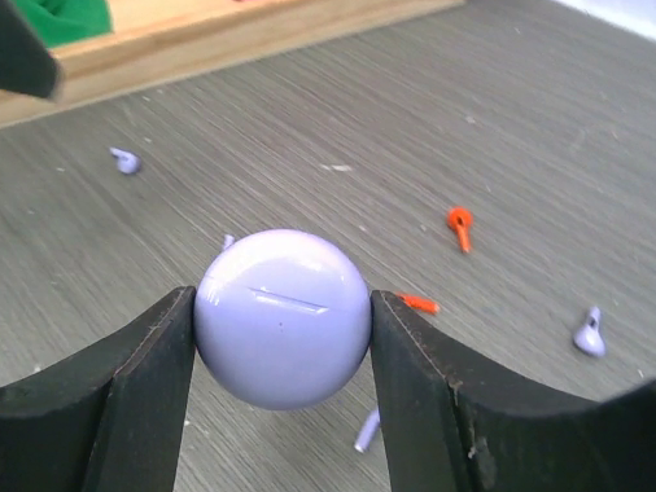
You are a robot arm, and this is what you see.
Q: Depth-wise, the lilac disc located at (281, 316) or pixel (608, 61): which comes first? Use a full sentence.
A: Measured from the camera, the closer of the lilac disc located at (281, 316) and pixel (608, 61) is the lilac disc located at (281, 316).
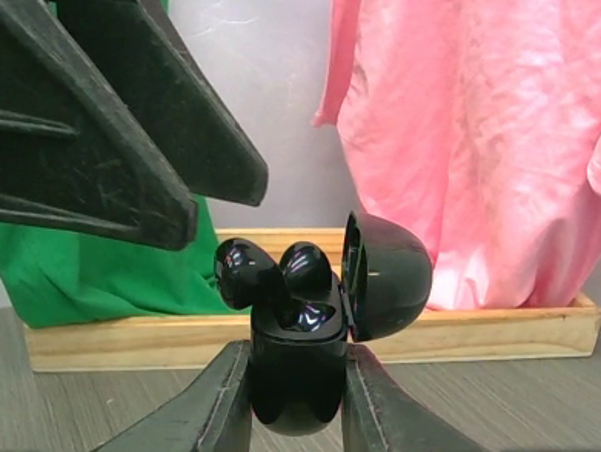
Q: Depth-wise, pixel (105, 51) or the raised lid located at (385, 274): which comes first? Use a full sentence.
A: Measured from the camera, the closer of pixel (105, 51) and the raised lid located at (385, 274) is the raised lid located at (385, 274).
